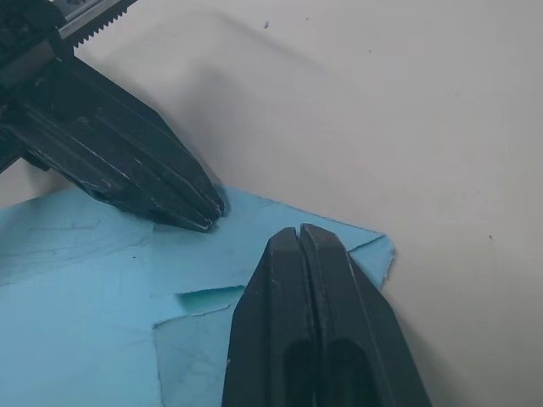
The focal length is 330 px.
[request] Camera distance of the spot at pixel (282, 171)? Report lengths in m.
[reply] 0.117
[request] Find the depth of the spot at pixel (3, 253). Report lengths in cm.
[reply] 11.7
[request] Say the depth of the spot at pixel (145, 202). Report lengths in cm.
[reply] 9.7
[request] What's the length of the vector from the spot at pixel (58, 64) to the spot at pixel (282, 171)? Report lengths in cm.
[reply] 8.2
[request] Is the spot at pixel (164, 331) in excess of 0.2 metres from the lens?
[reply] No
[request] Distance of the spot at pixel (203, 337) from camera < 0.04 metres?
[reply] No
